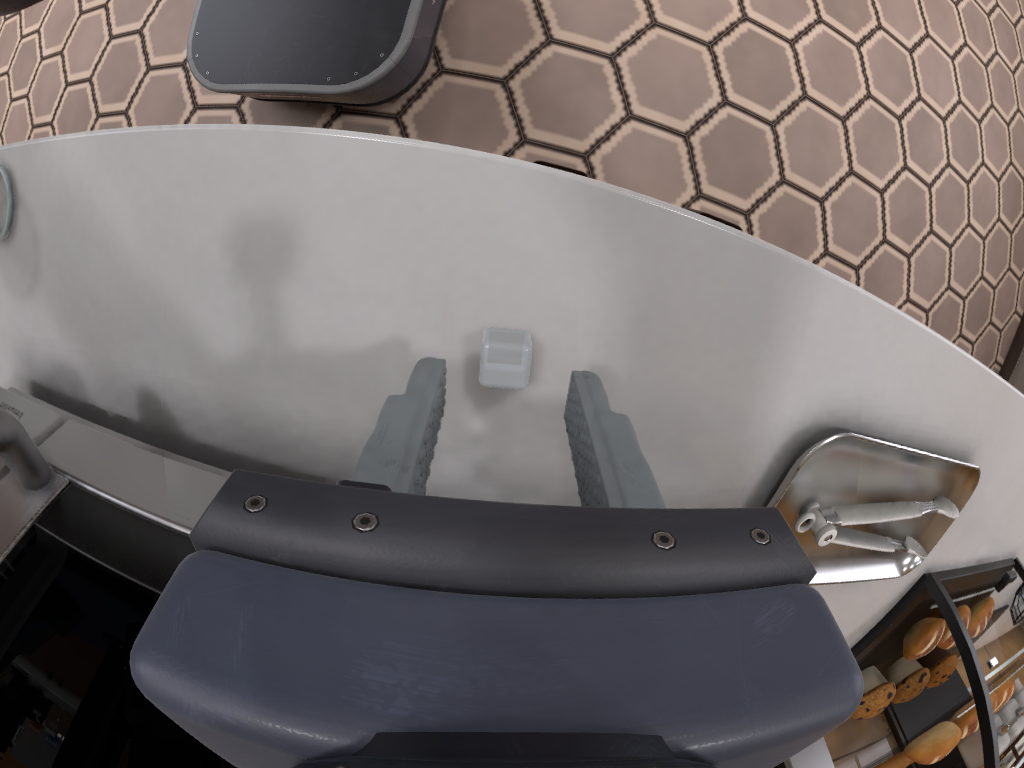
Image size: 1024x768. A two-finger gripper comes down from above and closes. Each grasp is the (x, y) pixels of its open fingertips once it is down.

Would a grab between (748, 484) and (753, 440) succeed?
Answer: No

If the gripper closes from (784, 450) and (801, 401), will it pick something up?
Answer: No

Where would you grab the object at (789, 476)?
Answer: [[873, 454], [887, 414]]

